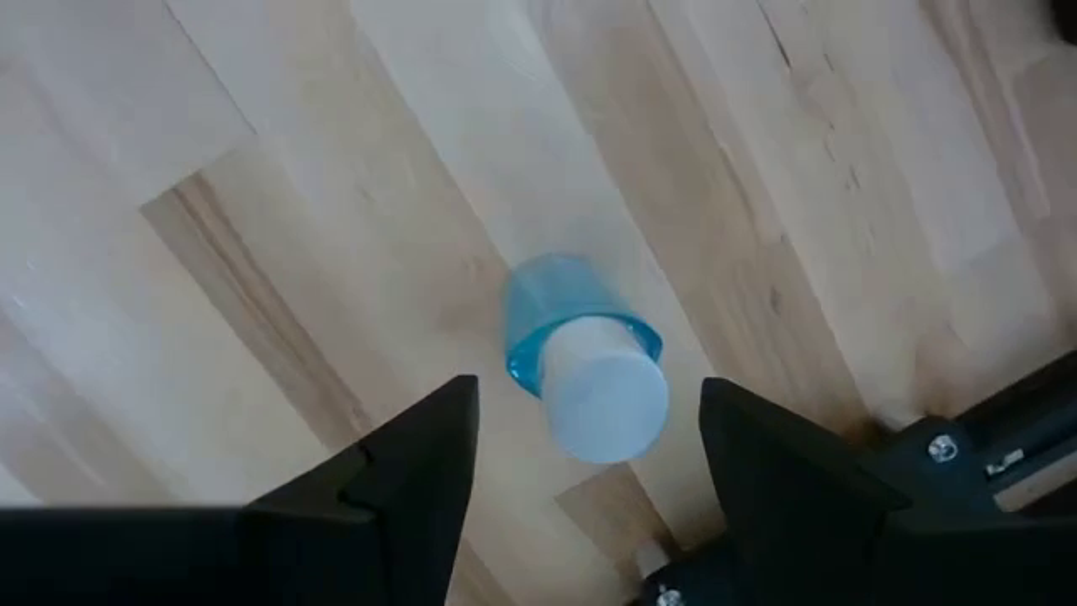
> Planning a pinch grasp on the white cap located at (603,381): how wide is it in metres?
0.023 m
